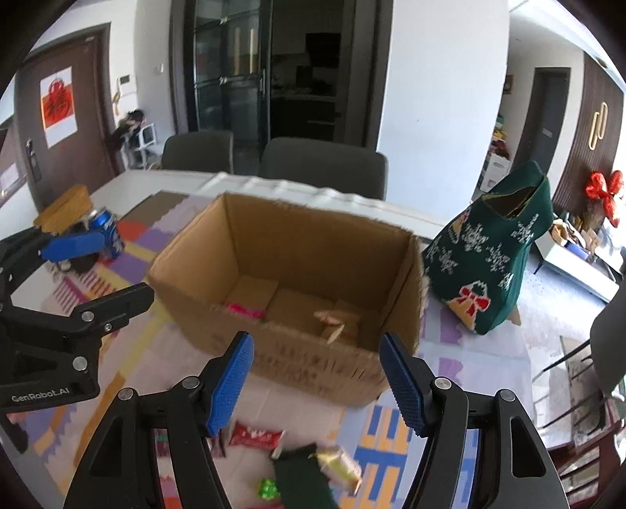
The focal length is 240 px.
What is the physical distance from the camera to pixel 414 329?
0.16 meters

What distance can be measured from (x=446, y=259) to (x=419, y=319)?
195mm

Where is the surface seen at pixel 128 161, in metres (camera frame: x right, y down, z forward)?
(-1.745, -1.005, 1.562)

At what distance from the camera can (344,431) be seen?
22.6 cm

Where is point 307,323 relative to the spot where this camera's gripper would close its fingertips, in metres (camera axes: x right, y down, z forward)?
(-0.014, 0.036, 0.189)

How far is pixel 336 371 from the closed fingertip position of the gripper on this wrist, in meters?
0.06

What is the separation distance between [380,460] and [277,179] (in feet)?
2.28

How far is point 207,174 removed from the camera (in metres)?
0.70

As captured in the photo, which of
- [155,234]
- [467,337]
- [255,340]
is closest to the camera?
[255,340]

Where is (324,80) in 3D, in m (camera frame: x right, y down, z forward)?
(0.111, -2.683, 2.658)

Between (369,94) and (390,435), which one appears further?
(369,94)

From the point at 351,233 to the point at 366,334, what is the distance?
0.13 m

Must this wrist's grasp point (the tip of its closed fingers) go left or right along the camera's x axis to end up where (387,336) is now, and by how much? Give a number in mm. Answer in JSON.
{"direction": "right", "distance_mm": 32}

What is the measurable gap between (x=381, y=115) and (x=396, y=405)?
4.158 feet

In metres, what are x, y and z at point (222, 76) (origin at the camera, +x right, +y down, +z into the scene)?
(-0.661, -1.360, 1.195)

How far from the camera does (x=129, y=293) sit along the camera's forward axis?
10.5 cm

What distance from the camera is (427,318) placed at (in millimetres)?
340

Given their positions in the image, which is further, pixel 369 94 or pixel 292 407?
pixel 369 94

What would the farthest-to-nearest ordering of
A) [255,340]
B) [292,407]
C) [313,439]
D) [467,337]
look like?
1. [467,337]
2. [292,407]
3. [313,439]
4. [255,340]

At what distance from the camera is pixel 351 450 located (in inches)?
8.23

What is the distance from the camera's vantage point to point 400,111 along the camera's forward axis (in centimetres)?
98.3

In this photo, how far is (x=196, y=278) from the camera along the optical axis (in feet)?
0.85

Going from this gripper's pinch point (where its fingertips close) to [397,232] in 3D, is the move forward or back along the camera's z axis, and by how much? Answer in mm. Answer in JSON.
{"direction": "forward", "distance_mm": 109}

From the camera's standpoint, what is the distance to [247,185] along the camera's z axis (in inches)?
24.72

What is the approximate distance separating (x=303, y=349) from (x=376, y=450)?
17.5cm

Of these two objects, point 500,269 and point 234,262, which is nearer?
point 500,269

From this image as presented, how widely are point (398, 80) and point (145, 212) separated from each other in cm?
122.2
